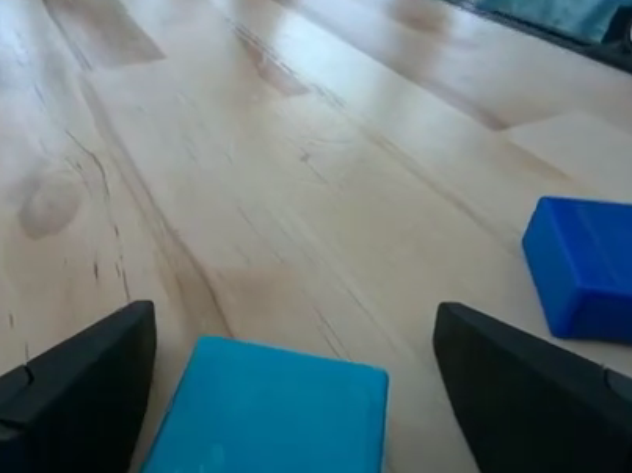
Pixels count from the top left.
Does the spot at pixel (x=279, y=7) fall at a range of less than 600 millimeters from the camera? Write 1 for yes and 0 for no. 1
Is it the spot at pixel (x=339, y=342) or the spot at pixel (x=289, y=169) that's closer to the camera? The spot at pixel (x=339, y=342)
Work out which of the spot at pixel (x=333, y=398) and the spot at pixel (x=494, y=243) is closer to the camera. The spot at pixel (x=333, y=398)
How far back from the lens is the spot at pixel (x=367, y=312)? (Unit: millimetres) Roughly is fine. About 119 millimeters
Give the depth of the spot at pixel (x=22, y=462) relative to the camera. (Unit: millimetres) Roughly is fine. About 52 millimeters
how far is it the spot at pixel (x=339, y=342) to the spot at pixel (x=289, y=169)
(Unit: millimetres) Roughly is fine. About 69 millimeters
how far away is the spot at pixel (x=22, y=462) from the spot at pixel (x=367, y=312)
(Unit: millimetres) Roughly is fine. About 81 millimeters
